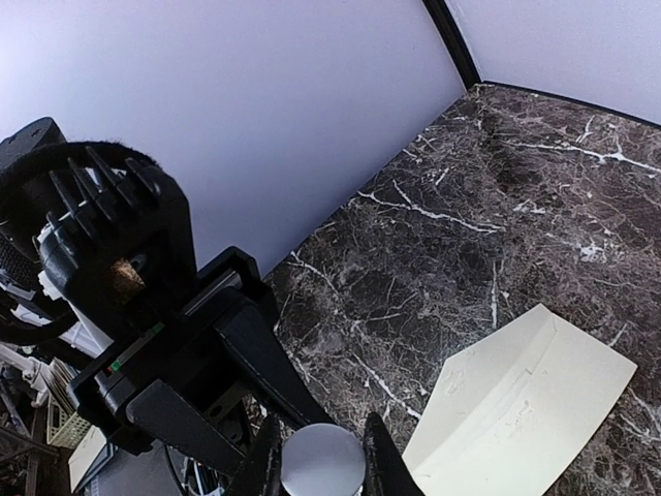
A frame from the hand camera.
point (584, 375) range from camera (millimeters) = 251
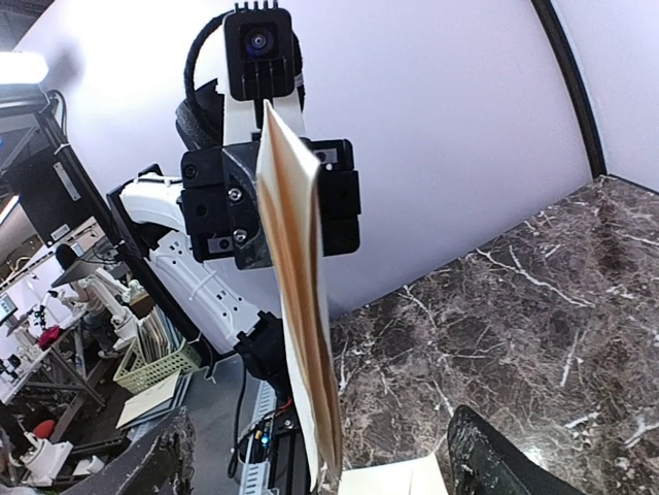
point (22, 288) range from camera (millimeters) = 2667
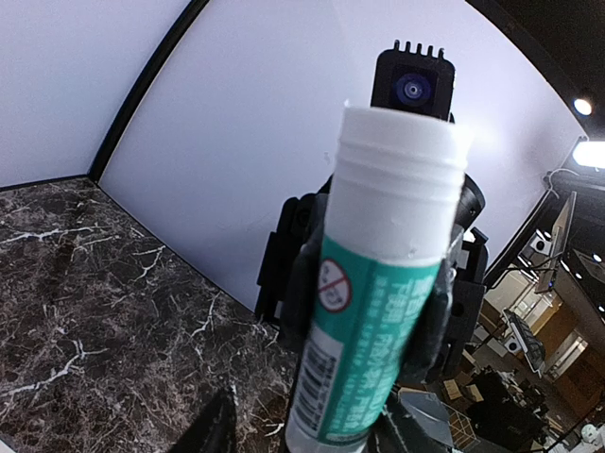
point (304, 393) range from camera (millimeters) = 65
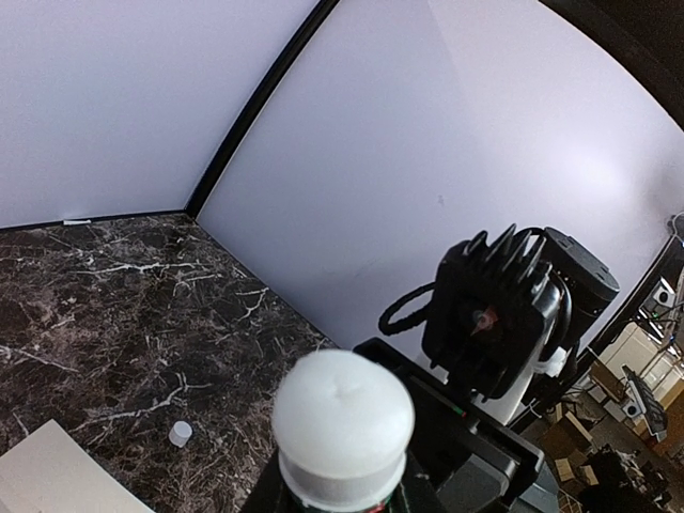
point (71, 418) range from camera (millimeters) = 304
